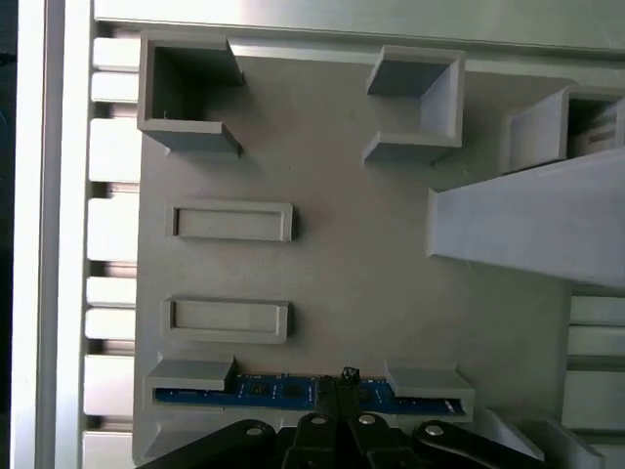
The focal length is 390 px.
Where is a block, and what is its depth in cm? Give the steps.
Position in the image: (211, 319)
Edges: (163, 318), (287, 323)
Size in pixels = √((287 - 163)² + (323 - 318)²) = 124 px
Actual size ≈ 5.7 cm
Distance = focal length · actual size / size in pixels = 390 · 5.7 / 124 = 17.9 cm
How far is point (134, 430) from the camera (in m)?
0.191
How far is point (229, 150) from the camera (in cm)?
18.1
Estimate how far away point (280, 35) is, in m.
0.192
